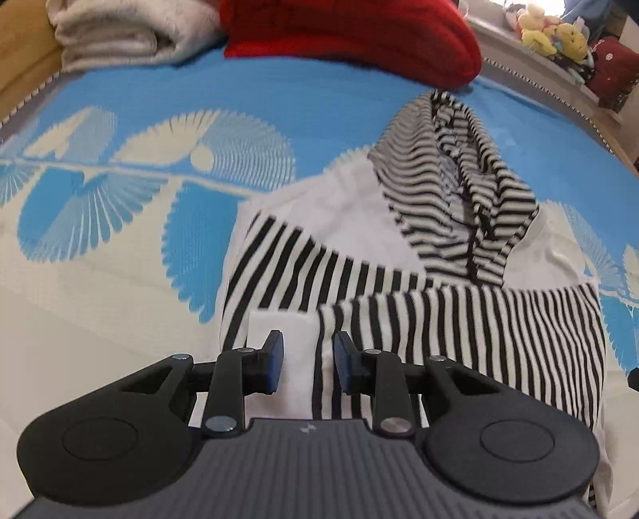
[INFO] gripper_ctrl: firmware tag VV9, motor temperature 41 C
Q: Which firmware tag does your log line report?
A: The log line reports firmware tag VV9.
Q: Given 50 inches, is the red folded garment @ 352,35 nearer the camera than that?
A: yes
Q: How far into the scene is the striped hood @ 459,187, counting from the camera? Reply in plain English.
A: From the lens, the striped hood @ 459,187 is about 14.1 inches away.
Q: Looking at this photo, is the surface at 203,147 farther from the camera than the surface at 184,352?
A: yes
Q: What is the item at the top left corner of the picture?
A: A folded cream cloth or blanket
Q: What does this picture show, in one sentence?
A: It shows a black gripper with blue-tipped fingers over a striped hooded garment lying on a patterned bedsheet.
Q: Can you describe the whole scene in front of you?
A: A white garment with black-and-white striped parts and a striped hood lies on a bed covered with a blue and cream patterned sheet. Folded red and cream fabrics sit along the far side of the bed, and some plush toys are visible in the upper right corner. My dark gripper with two blue-tipped fingers reaches in from the bottom of the view.
